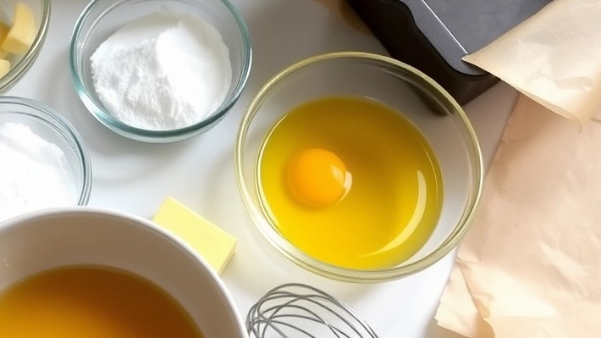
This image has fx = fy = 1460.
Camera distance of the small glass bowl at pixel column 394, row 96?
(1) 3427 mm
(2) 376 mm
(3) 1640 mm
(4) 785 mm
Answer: (4)
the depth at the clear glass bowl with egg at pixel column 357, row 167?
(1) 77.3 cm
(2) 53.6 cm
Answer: (1)
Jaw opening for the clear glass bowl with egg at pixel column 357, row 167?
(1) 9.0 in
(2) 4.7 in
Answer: (2)
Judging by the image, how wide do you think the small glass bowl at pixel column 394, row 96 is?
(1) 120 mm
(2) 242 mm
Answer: (1)
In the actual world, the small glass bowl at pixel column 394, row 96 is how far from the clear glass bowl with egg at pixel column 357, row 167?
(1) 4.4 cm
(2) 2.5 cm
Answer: (1)
